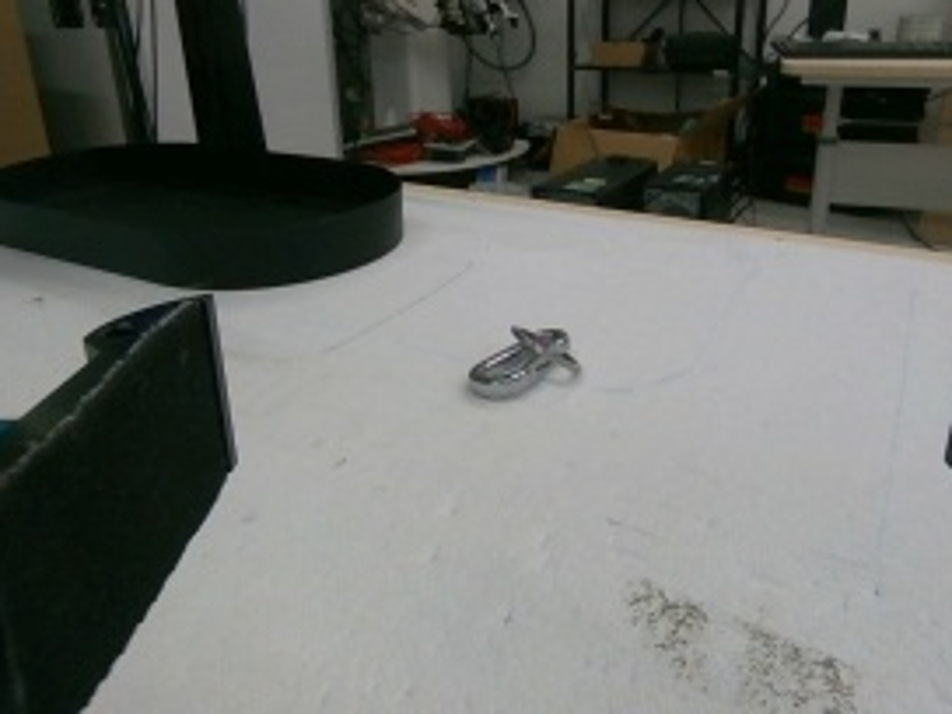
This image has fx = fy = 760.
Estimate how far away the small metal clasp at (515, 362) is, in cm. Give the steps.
Physical span ≈ 3.8 cm
Endpoints: (471, 377), (567, 345)
Span in pixels = √((567 − 471)² + (377 − 345)²) = 101 px
Depth = focal length × physical span / span in pixels = 760 × 3.8 / 101 = 28.6 cm
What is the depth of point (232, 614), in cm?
17.6
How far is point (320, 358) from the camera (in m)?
0.298
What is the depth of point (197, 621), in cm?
17.4
